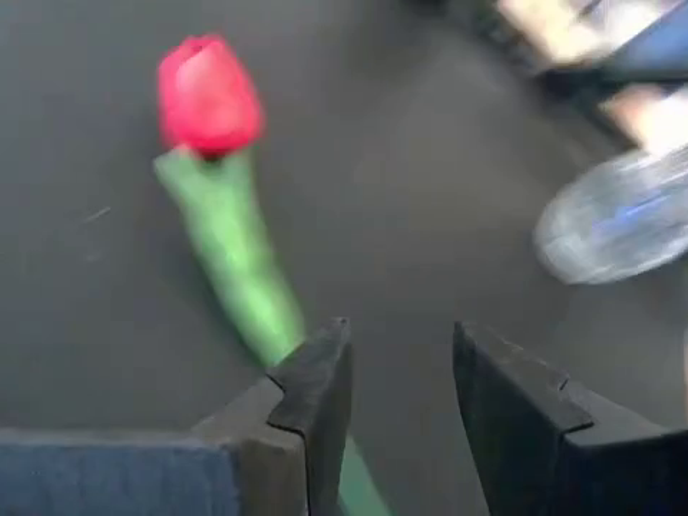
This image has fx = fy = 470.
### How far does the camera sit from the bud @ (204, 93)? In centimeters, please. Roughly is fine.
Around 20 centimeters

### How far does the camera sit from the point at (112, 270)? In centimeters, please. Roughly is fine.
Around 18 centimeters

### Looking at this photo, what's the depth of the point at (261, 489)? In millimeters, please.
Around 40 millimeters

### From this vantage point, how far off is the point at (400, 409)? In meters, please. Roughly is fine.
Around 0.20 meters

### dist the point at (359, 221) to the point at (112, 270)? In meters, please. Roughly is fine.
Around 0.12 meters

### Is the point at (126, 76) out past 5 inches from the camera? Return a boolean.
True

